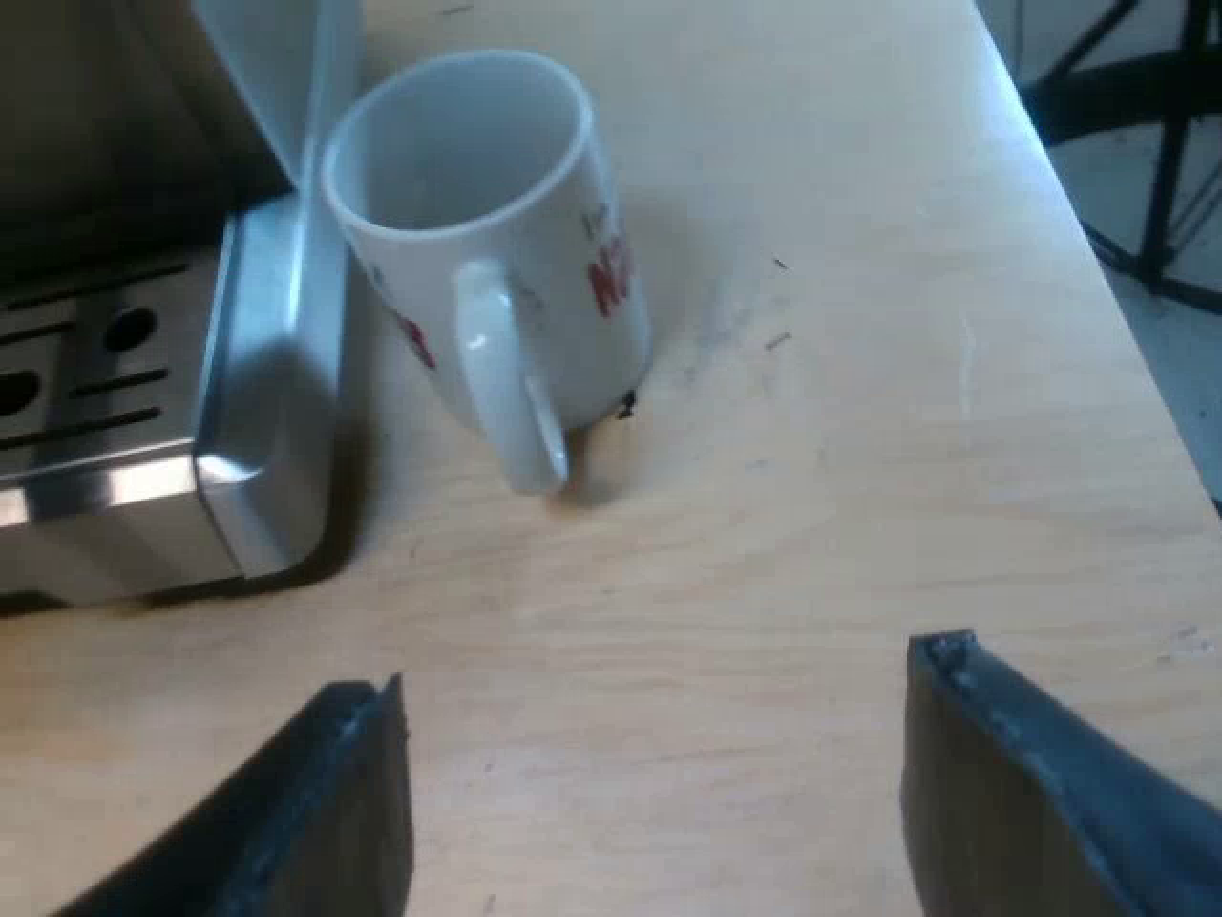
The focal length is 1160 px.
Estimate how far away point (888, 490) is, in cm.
35.4
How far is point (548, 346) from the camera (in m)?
0.357
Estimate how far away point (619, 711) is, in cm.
33.1
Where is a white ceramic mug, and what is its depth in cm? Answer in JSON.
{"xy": [487, 230], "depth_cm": 31.8}
